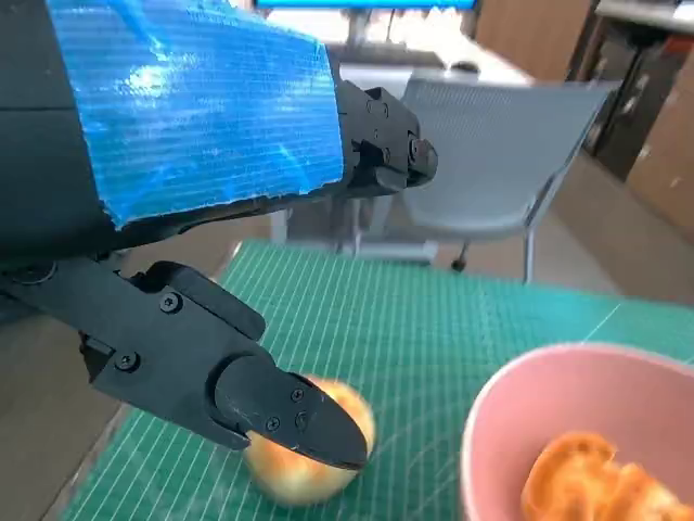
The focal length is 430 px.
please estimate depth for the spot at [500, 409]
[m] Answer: 0.22m.
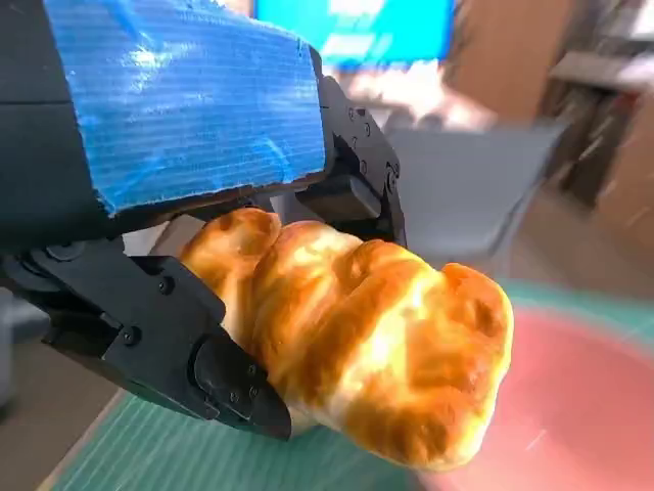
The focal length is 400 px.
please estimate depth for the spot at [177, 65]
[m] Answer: 0.06m.
